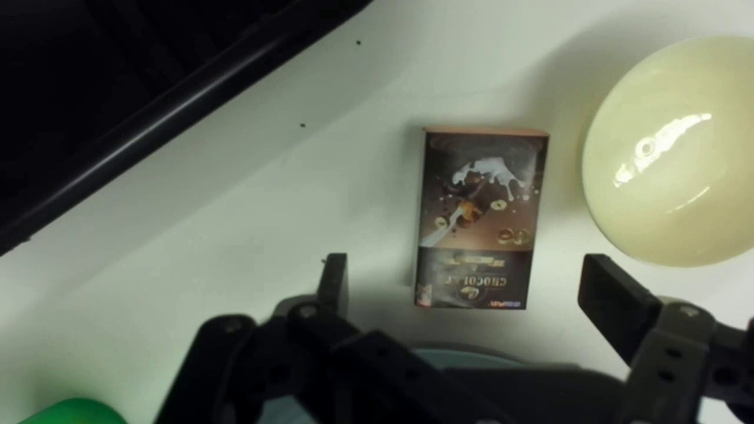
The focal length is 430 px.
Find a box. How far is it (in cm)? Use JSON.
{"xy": [483, 161], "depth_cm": 16.3}
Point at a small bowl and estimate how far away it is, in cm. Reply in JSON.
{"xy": [668, 146], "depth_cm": 17.5}
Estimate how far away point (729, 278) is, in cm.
20.0
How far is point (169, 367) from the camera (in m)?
0.214
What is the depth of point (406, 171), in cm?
18.7
